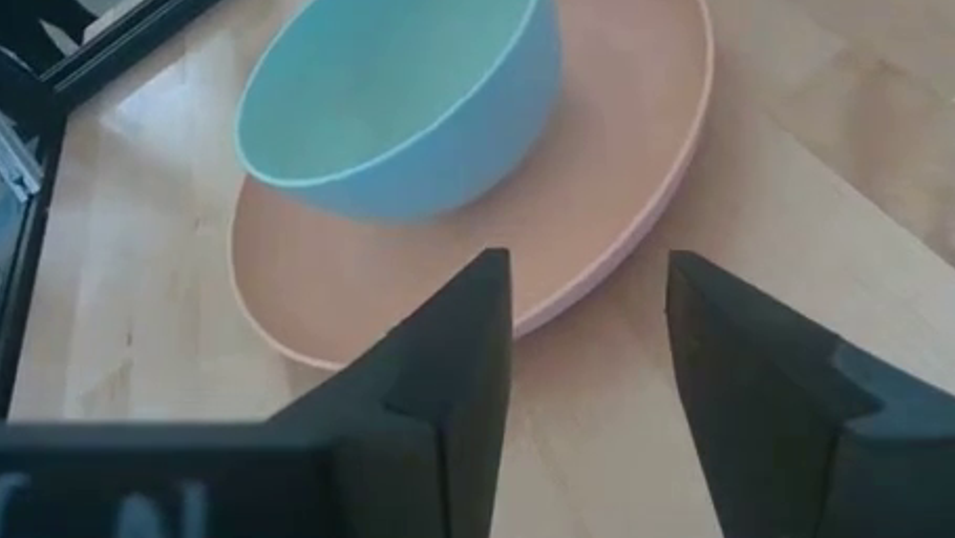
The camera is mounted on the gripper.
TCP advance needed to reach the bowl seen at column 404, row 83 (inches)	9.6
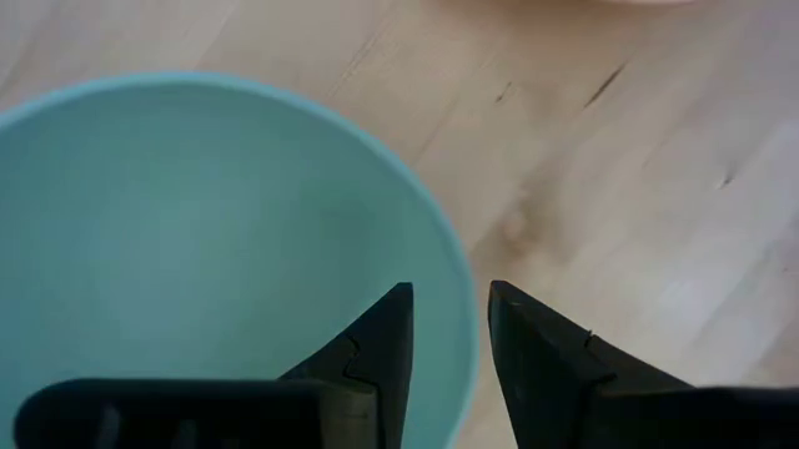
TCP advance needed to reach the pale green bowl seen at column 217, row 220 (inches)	2.3
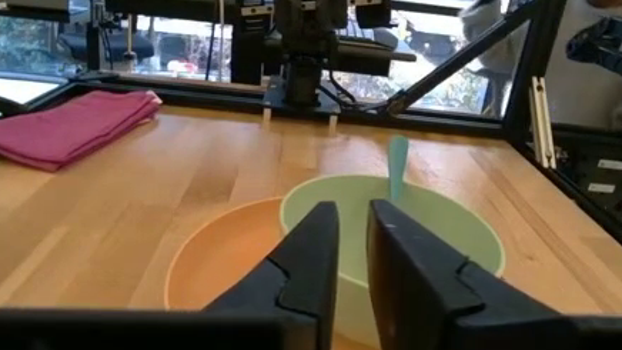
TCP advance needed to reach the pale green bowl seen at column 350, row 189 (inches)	9.7
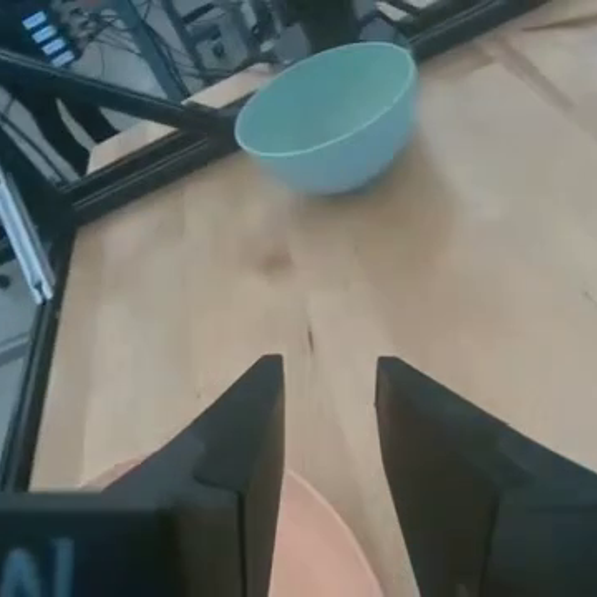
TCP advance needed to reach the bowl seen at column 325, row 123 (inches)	16.7
